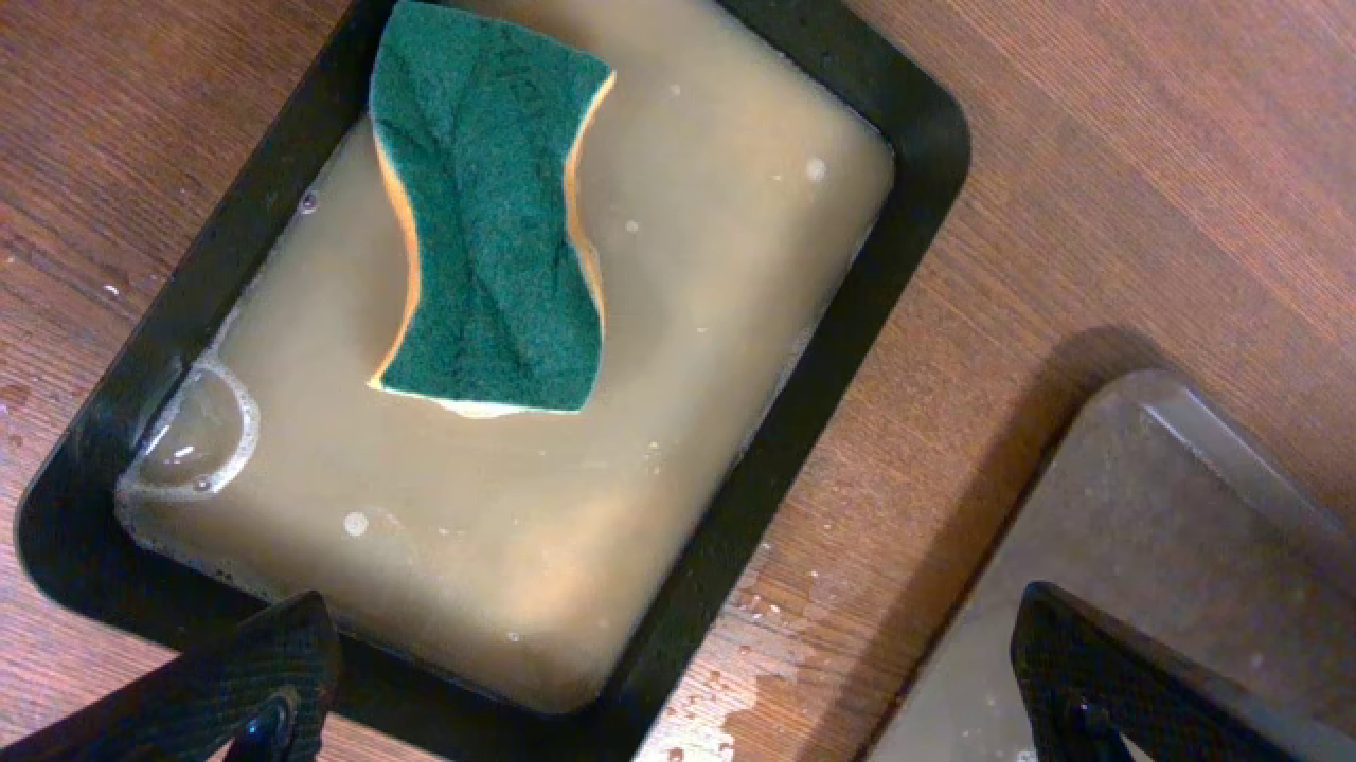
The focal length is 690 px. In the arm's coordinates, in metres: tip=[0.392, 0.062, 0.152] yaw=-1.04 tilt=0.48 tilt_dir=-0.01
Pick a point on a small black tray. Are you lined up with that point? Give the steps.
Small black tray: at (111, 581)
Going straight down, the gripper lands at: (562, 454)
Error right in the picture ≈ -0.129 m
Error up in the picture ≈ -0.029 m
Picture right, in the arm's axes = (cos(yaw), sin(yaw)) = (cos(-1.04), sin(-1.04)) = (0.506, -0.862)
Picture up, in the arm's axes = (-sin(yaw), cos(yaw)) = (0.862, 0.506)
Move = error right × picture right + error up × picture up = -0.129 × (0.506, -0.862) + (-0.029) × (0.862, 0.506) = (-0.090, 0.097) m
Target = tip + move = (0.392, 0.062) + (-0.090, 0.097) = (0.302, 0.159) m
Length of the move = √((-0.090)² + 0.097²) = 0.132 m
Lined up (within 0.02 m)? 0.132 ≥ 0.02, so no
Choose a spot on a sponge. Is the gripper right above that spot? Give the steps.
Sponge: at (488, 94)
Going straight down, the gripper lands at: (562, 454)
Error right in the picture ≈ -0.026 m
Error up in the picture ≈ 0.112 m
Picture right, in the arm's axes = (cos(yaw), sin(yaw)) = (cos(-1.04), sin(-1.04)) = (0.506, -0.862)
Picture up, in the arm's axes = (-sin(yaw), cos(yaw)) = (0.862, 0.506)
Move = error right × picture right + error up × picture up = -0.026 × (0.506, -0.862) + 0.112 × (0.862, 0.506) = (0.083, 0.079) m
Target = tip + move = (0.392, 0.062) + (0.083, 0.079) = (0.475, 0.141) m
Length of the move = √(0.083² + 0.079²) = 0.115 m
Lined up (within 0.02 m)? 0.115 ≥ 0.02, so no
